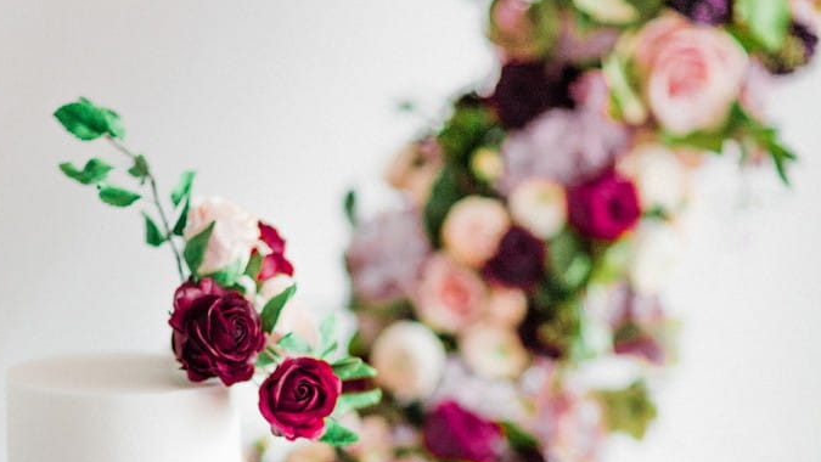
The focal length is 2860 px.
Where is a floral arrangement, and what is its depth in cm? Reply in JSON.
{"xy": [229, 293], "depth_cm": 177.5}
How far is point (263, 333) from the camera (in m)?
1.775
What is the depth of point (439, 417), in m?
2.257
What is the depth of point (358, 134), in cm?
233.7
